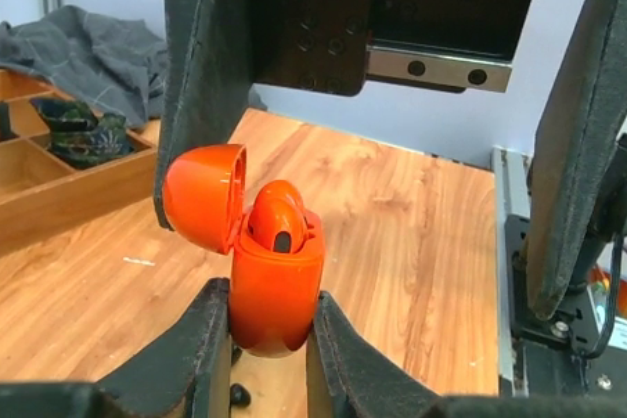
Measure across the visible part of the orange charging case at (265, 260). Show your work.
Real size: about 4.7 cm
Endpoints: (204, 147), (306, 334)
Size in pixels = sqrt((306 - 204)^2 + (334 - 147)^2) = 213 px
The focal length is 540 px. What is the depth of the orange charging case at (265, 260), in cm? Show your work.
Depth = focal length * real size / size in pixels = 540 * 4.7 / 213 = 11.9 cm
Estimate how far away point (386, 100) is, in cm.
79.1
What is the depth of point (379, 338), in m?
0.413
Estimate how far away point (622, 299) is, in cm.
49.5
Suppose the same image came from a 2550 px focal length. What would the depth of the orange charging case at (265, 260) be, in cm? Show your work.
Depth = focal length * real size / size in pixels = 2550 * 4.7 / 213 = 56.3 cm
